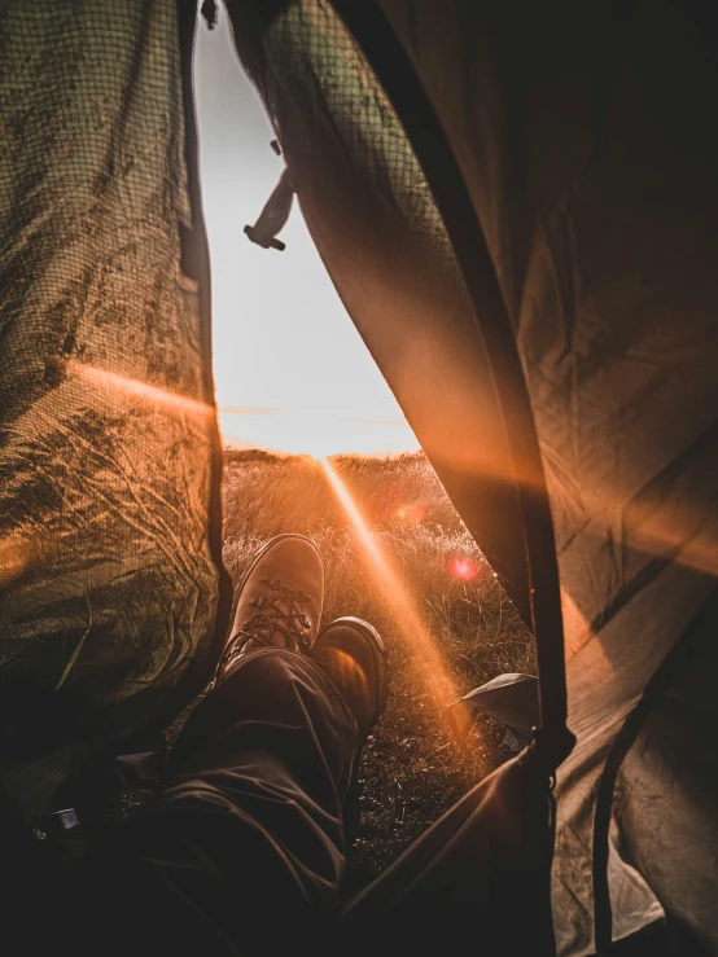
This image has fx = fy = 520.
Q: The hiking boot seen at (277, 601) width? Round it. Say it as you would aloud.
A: Eleven centimetres.
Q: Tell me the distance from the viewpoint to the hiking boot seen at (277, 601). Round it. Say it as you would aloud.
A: Sixty-seven centimetres.
